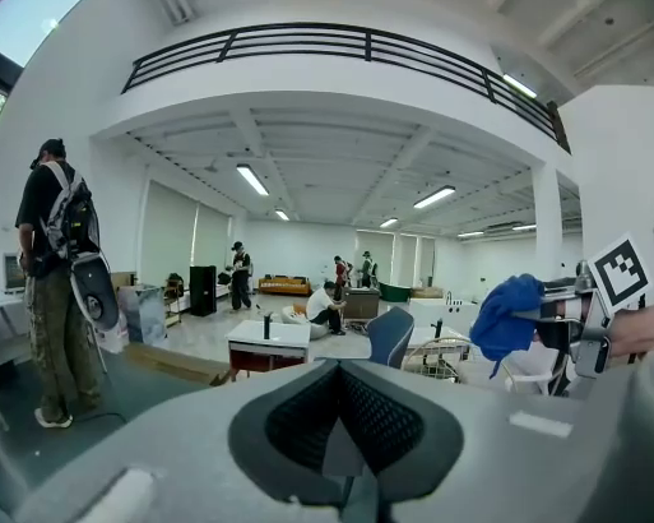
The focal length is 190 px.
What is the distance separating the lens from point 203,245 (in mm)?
4543

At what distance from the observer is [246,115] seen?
5.438ft

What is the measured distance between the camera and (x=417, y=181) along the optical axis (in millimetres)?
3131

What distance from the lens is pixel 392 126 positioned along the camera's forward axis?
1.825m

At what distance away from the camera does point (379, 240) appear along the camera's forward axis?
542.0 cm

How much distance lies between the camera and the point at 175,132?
189.8 centimetres

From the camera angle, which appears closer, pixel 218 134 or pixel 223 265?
pixel 218 134

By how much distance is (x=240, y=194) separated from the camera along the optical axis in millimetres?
4610

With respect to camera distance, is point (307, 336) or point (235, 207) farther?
point (235, 207)

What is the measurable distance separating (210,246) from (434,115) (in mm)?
5531

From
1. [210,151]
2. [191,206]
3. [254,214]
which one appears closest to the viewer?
[210,151]

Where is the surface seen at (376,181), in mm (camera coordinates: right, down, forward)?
(914, -1490, 3385)

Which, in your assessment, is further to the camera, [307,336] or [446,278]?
[446,278]

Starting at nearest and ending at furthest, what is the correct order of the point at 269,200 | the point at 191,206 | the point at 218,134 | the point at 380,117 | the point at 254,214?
the point at 380,117 → the point at 218,134 → the point at 191,206 → the point at 269,200 → the point at 254,214

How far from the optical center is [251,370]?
4.635ft

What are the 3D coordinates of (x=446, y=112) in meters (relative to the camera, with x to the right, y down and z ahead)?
(0.983, -1.254, 1.221)

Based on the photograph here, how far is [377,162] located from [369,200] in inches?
62.72

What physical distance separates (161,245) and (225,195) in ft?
7.380

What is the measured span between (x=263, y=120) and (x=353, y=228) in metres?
3.916

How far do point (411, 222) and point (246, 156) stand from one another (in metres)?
4.270

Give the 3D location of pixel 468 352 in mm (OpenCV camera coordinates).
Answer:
(1191, 766, 1302)

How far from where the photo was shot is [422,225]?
5224mm

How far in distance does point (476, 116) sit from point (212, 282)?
502.0 cm
